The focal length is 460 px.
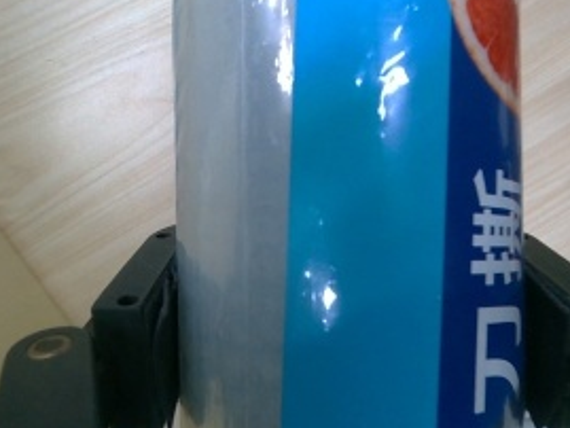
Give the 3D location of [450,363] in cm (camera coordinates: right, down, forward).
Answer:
(2.3, 2.1, 6.4)

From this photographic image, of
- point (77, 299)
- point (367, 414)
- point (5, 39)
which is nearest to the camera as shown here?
point (367, 414)

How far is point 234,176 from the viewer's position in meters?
0.066

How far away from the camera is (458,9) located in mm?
64

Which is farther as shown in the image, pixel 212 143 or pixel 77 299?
pixel 77 299

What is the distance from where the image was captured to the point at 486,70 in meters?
0.066

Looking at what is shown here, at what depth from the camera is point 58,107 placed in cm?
23.4

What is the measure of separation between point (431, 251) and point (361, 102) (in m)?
0.023

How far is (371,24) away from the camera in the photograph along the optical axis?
0.201 feet

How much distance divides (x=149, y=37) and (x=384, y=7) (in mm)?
205

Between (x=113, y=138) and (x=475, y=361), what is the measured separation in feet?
0.721

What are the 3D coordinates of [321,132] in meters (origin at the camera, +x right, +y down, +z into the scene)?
(0.005, -0.011, 0.062)

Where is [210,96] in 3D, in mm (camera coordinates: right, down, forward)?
(-11, -17, 68)

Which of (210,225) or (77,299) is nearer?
(210,225)

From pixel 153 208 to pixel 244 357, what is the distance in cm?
19.8

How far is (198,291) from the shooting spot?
0.072m

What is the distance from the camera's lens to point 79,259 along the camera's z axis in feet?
0.809

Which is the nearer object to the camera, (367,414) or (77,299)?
(367,414)

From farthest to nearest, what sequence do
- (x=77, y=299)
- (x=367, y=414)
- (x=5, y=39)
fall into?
1. (x=77, y=299)
2. (x=5, y=39)
3. (x=367, y=414)

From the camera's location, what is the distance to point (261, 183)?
0.064m

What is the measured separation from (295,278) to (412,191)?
0.020m

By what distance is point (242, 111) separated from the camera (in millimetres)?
64
